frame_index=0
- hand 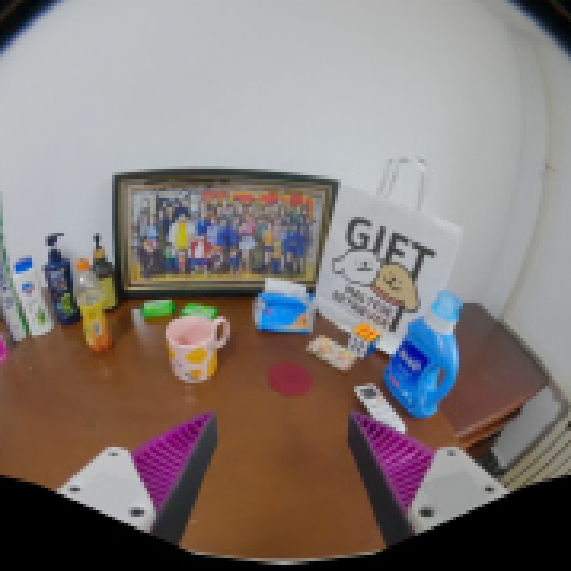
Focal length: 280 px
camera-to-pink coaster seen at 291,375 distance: 554 millimetres.
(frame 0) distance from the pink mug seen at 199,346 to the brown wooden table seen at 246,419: 154 millimetres.
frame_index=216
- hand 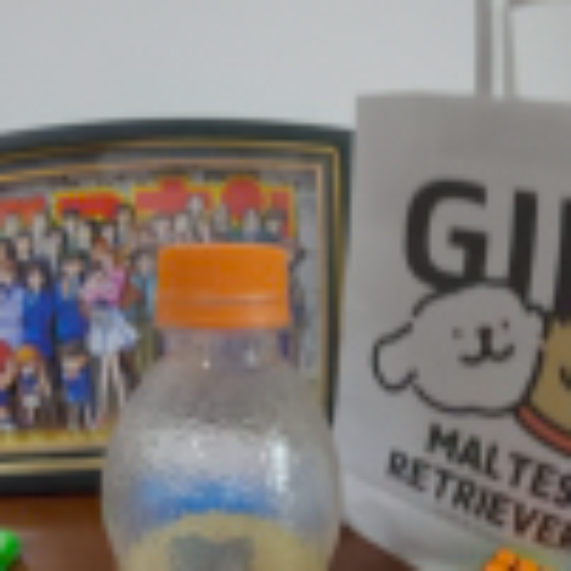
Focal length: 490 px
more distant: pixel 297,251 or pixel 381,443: Pixel 297,251.
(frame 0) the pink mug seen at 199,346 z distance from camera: 463 millimetres.
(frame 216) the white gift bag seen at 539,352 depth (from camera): 283 millimetres.
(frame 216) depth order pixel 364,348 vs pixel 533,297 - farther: Pixel 364,348.
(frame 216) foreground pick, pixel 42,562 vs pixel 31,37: Pixel 42,562.
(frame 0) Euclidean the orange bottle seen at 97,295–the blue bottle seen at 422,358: 651 millimetres.
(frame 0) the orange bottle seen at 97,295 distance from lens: 472 millimetres.
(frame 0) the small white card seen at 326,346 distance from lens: 629 millimetres.
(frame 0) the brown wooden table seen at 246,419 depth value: 441 millimetres.
